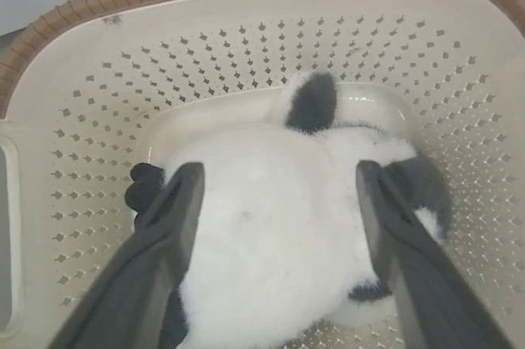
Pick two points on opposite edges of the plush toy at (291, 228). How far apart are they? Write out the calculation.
Real span ≈ 12.6 cm
Endpoints: (260, 122), (318, 320)
Span in pixels = √((318 - 260)² + (320 - 122)²) = 206 px
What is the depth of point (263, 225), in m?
0.210
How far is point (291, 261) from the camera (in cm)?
20.8
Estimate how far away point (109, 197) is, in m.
0.295
